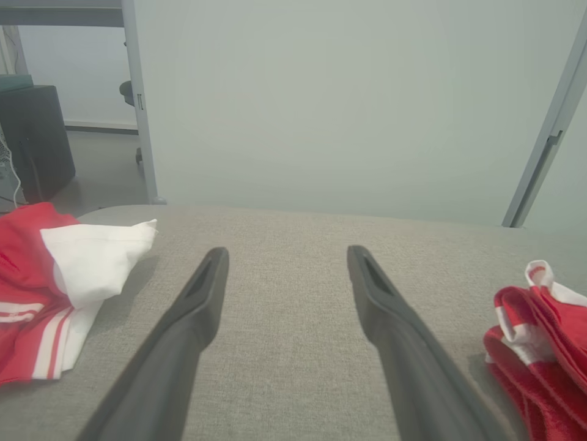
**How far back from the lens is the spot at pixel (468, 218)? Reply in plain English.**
From where the picture was taken, the spot at pixel (468, 218) is about 32.2 in away.

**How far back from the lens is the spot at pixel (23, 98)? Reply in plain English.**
From where the picture was taken, the spot at pixel (23, 98) is about 46.8 in away.

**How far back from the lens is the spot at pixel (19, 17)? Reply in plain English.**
From where the picture was taken, the spot at pixel (19, 17) is about 40.2 in away.

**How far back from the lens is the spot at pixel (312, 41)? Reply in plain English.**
From where the picture was taken, the spot at pixel (312, 41) is about 26.1 in away.

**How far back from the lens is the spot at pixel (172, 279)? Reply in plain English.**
From where the picture was taken, the spot at pixel (172, 279) is about 12.0 in away.

